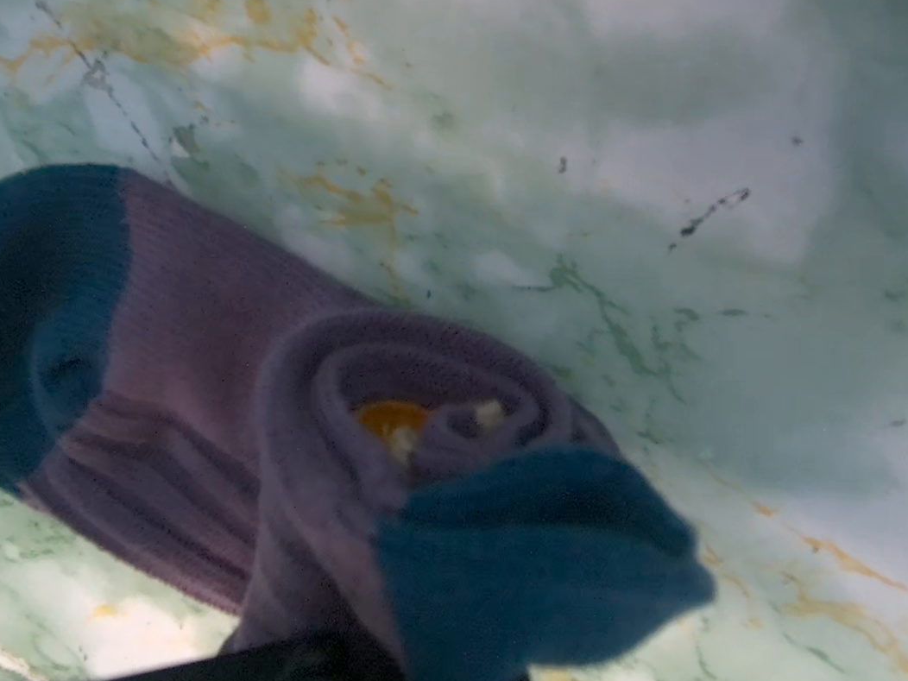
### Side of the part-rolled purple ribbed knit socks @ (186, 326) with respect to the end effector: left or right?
left

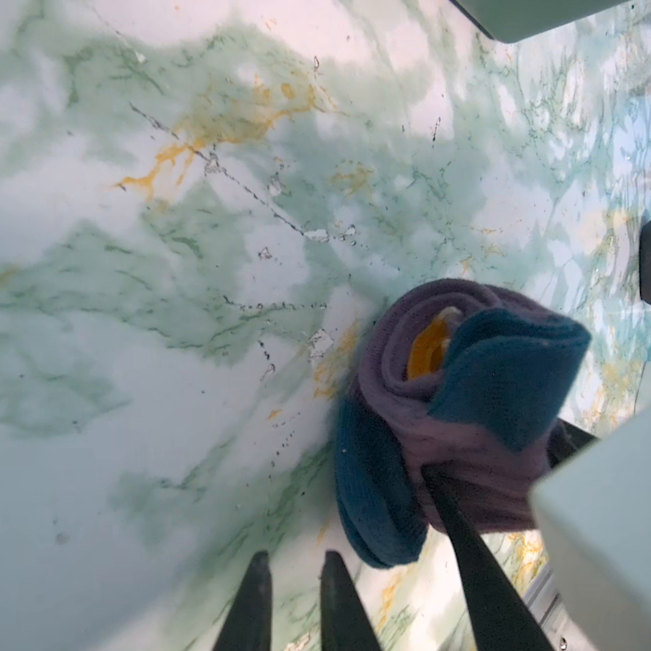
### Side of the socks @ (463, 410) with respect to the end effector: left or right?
right

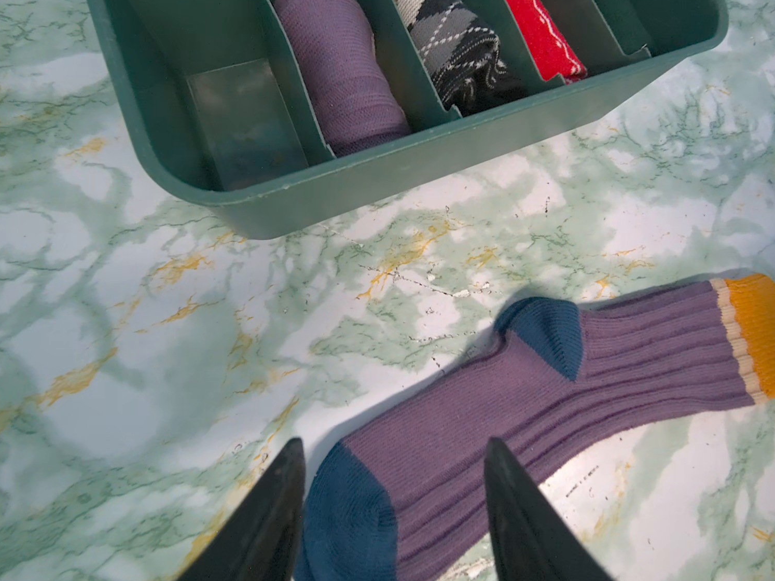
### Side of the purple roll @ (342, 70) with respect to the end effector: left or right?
left

